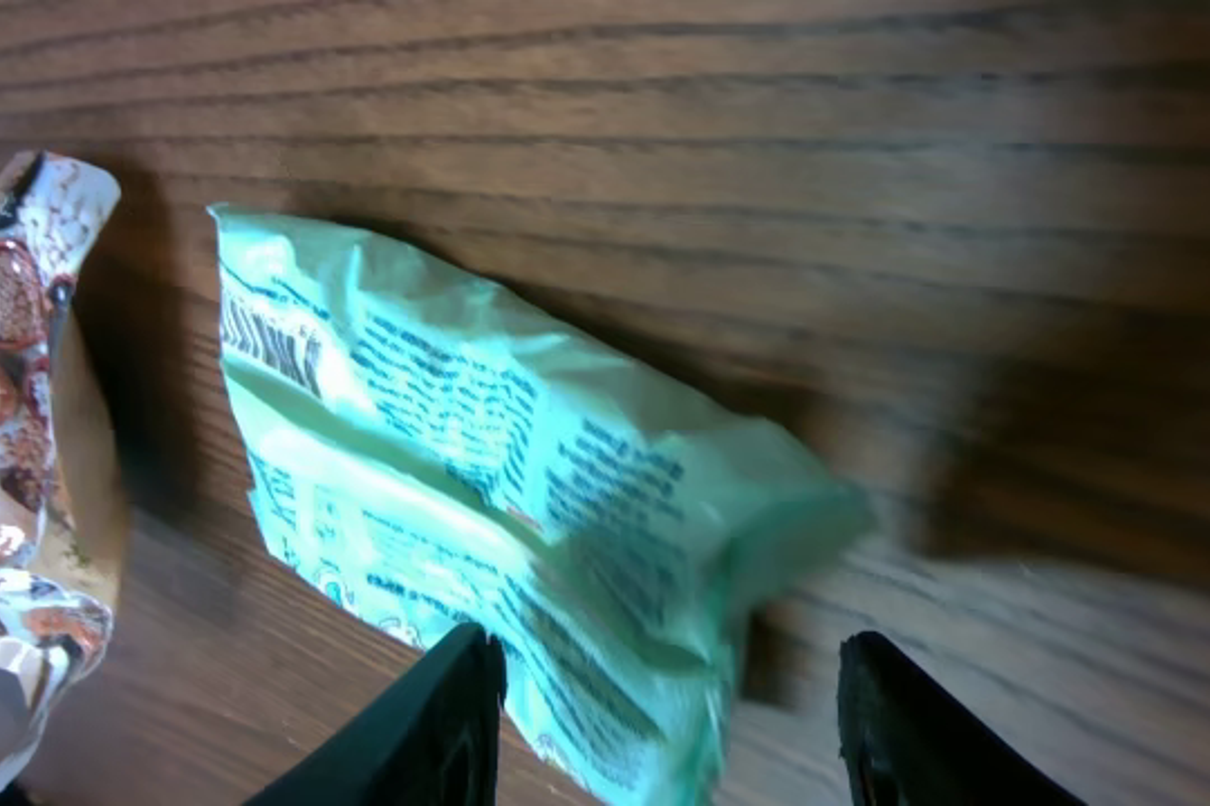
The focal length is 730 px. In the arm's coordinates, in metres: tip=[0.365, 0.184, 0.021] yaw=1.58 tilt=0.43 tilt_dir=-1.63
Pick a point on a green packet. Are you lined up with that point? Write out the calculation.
Green packet: pixel (512, 484)
Spot straight below the gripper: (708, 633)
Error right in the image ≈ -0.033 m
Error up in the image ≈ 0.015 m
Image right, in the arm's axes = (cos(yaw), sin(yaw)) = (cos(1.58), sin(1.58)) = (-0.009, 1.000)
Image up, in the arm's axes = (-sin(yaw), cos(yaw)) = (-1.000, -0.009)
Move = error right * image right + error up * image up = -0.033 * (-0.009, 1.000) + 0.015 * (-1.000, -0.009) = (-0.015, -0.033) m
New position = tip + move = (0.365, 0.184) + (-0.015, -0.033) = (0.350, 0.151) m
Length of the move = sqrt((-0.015)^2 + (-0.033)^2) = 0.036 m
Lined up (within 0.02 m)? 0.036 >= 0.02, so no
